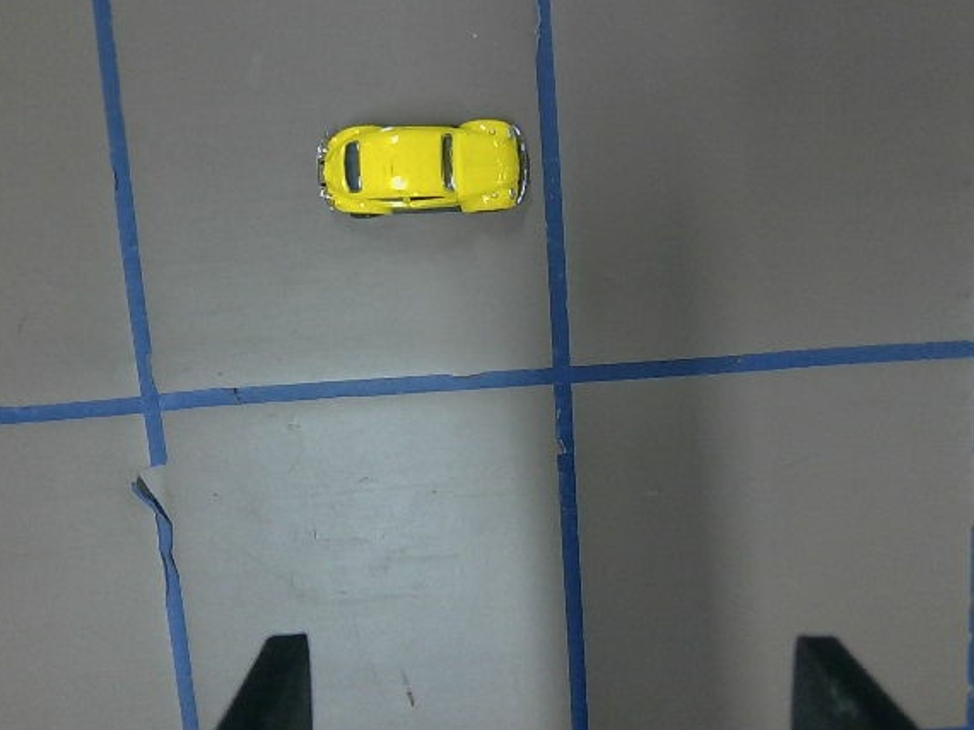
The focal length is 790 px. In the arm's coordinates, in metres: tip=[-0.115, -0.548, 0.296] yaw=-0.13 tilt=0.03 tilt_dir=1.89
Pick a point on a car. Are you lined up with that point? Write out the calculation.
Car: at (470, 166)
Where the gripper would land: (516, 422)
Error right in the picture ≈ -0.023 m
Error up in the picture ≈ 0.141 m
Picture right, in the arm's axes = (cos(yaw), sin(yaw)) = (cos(-0.13), sin(-0.13)) = (0.992, -0.130)
Picture up, in the arm's axes = (-sin(yaw), cos(yaw)) = (0.130, 0.992)
Move = error right * picture right + error up * picture up = -0.023 * (0.992, -0.130) + 0.141 * (0.130, 0.992) = (-0.004, 0.143) m
New position = tip + move = (-0.115, -0.548) + (-0.004, 0.143) = (-0.119, -0.405) m
Distance to move = sqrt((-0.004)^2 + 0.143^2) = 0.143 m
Lined up (within 0.02 m)? 0.143 >= 0.02, so no
